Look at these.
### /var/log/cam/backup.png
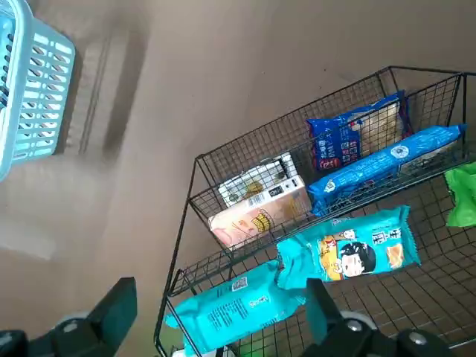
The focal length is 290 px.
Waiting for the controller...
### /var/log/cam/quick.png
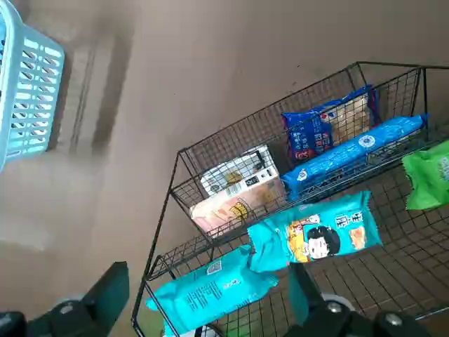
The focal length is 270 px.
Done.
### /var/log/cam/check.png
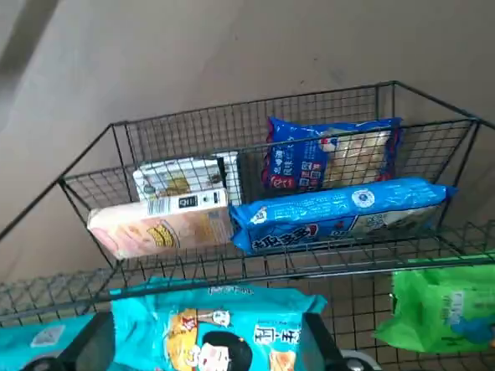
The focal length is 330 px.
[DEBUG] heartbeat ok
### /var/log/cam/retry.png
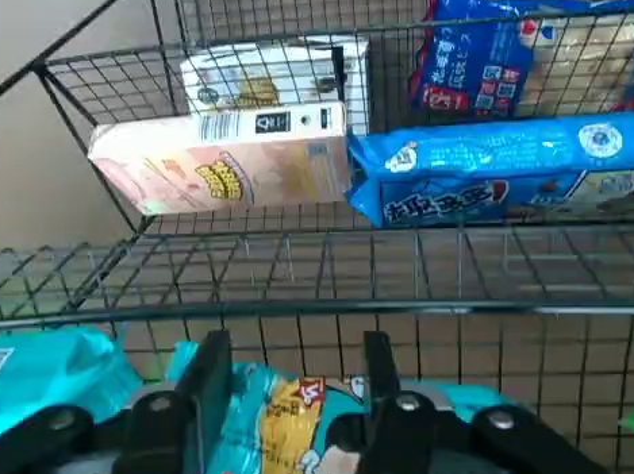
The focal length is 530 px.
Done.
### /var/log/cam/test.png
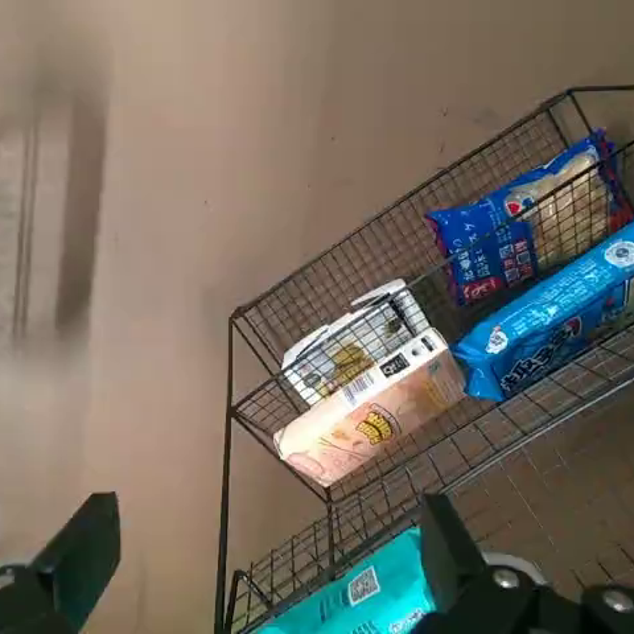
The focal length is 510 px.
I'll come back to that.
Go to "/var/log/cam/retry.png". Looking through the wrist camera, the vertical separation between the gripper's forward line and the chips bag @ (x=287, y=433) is 21 millimetres down.
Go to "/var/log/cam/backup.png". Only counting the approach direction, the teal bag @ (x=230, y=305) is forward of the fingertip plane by 93 millimetres.
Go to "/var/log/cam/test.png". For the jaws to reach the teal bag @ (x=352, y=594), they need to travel 32 millimetres right, 79 millimetres down and 67 millimetres forward.
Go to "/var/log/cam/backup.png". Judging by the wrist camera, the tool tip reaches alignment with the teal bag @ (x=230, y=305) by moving down.
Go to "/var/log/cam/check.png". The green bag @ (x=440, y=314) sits 113 millimetres from the gripper's fingertips.
